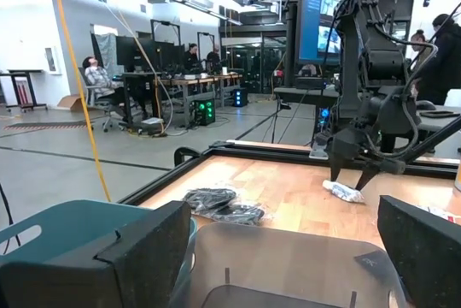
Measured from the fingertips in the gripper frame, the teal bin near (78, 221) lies 24.7 cm left, 14.7 cm down and 21.3 cm forward.
